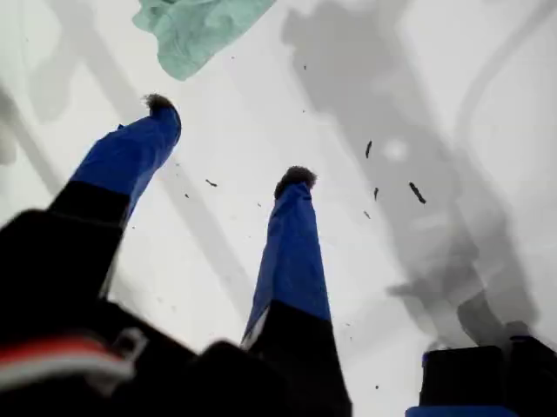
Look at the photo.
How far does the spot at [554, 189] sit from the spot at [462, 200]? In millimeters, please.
45 mm
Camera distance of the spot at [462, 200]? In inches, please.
9.9 in
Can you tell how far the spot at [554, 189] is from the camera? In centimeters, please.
22.7 cm
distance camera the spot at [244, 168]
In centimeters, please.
31.5 cm
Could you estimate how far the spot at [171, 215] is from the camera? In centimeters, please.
36.7 cm
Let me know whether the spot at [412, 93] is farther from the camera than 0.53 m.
no
